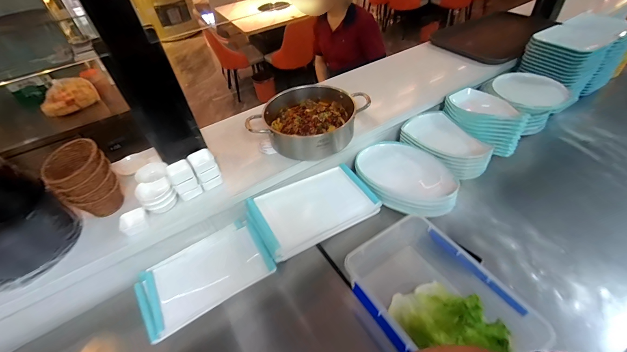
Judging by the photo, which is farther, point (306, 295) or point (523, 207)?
point (306, 295)

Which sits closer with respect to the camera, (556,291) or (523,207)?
(556,291)

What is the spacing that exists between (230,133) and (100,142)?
67.08 inches

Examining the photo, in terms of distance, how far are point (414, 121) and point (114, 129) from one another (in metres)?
2.131

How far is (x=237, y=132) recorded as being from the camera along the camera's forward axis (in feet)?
3.183

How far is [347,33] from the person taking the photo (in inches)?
63.14

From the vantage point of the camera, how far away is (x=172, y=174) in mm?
788

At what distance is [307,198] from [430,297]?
51.4 centimetres

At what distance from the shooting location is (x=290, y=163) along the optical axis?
3.366 ft

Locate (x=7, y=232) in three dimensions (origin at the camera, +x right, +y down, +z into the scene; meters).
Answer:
(-0.687, 0.126, 0.662)

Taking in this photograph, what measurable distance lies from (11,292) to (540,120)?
1747 mm

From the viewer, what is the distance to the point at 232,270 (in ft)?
3.578

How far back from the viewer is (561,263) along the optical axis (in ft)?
2.669

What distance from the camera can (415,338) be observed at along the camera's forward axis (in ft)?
2.178

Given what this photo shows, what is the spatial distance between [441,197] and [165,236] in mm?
788

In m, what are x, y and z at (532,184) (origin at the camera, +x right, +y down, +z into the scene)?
(0.857, 0.033, 1.154)

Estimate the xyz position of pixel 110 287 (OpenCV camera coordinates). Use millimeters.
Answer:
(-631, 348, 916)

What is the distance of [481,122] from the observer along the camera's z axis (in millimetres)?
1052

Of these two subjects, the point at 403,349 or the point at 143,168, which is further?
the point at 143,168

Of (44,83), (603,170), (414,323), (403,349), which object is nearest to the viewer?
(403,349)

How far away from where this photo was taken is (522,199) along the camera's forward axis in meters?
1.167

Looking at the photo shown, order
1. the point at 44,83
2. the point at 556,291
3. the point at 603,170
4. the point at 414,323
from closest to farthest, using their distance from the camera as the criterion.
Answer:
1. the point at 414,323
2. the point at 556,291
3. the point at 603,170
4. the point at 44,83

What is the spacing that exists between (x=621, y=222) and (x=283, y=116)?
1273 millimetres
